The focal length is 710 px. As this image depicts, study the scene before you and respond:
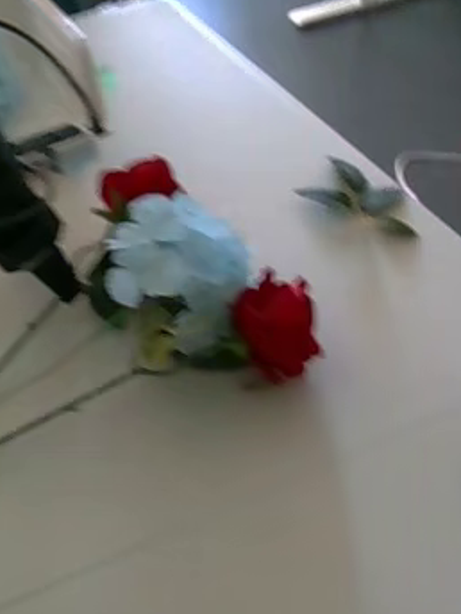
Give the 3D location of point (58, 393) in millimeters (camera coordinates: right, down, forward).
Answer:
(-142, 72, 568)

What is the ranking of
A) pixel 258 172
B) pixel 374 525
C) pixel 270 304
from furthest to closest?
pixel 258 172
pixel 270 304
pixel 374 525

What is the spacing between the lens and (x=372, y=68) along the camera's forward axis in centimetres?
251.8

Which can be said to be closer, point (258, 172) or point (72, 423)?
point (72, 423)

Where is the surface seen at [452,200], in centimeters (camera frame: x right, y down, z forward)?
(59.5, -28.2, 196.2)

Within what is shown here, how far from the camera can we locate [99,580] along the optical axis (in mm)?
450

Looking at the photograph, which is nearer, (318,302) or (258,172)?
(318,302)

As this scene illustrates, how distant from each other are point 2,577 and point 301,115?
62.1cm

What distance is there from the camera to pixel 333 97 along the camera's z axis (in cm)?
240.6

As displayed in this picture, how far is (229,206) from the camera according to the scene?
0.736 m

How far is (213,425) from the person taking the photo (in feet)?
1.763

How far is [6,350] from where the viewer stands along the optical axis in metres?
0.607

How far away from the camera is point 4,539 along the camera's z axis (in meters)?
0.474

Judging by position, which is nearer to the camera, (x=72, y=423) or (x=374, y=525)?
(x=374, y=525)

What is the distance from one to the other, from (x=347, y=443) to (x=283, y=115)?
47.3cm

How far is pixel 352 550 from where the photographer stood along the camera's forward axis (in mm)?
460

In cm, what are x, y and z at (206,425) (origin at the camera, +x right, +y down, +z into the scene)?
(-1.9, 9.2, 53.8)

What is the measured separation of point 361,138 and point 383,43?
0.619 meters

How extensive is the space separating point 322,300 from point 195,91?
409mm

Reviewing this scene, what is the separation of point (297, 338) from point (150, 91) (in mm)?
515

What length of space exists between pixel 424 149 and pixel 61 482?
6.146ft

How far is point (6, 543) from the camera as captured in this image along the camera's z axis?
472 millimetres

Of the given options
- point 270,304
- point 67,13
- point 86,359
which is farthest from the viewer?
point 67,13
